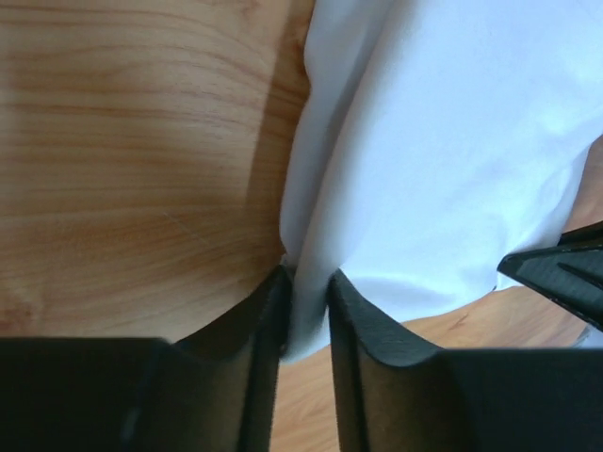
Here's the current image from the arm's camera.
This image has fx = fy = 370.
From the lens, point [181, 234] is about 11.8 cm away.
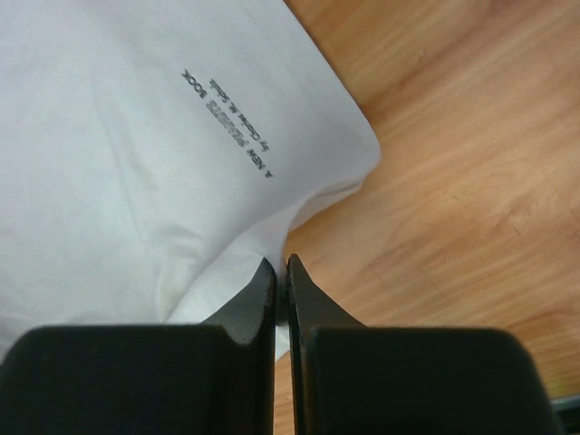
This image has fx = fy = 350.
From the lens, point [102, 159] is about 28.1 cm away.
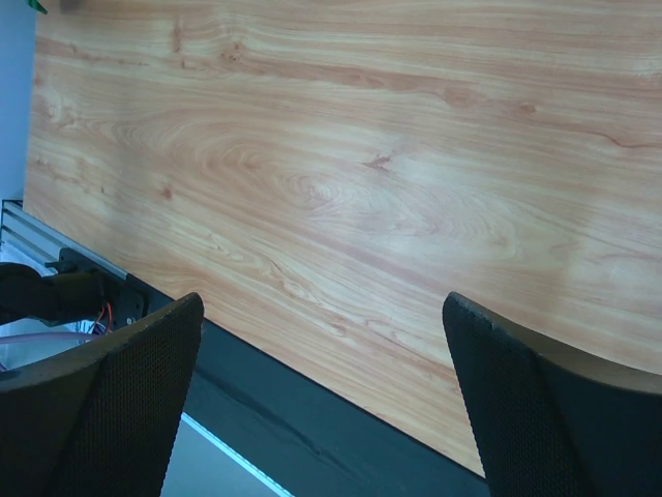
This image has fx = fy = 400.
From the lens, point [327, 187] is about 34.6 cm away.
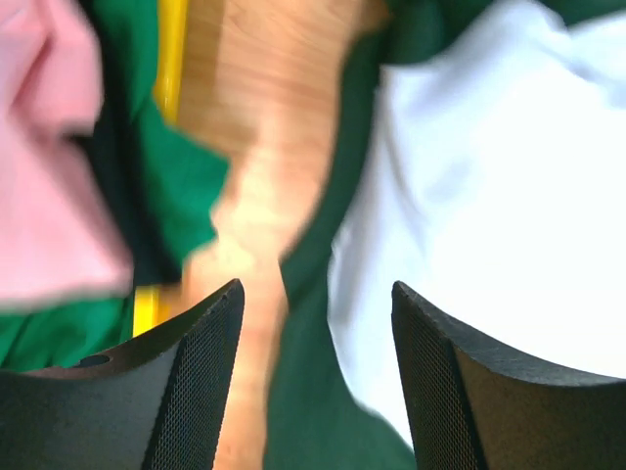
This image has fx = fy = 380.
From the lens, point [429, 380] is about 9.6 cm away.
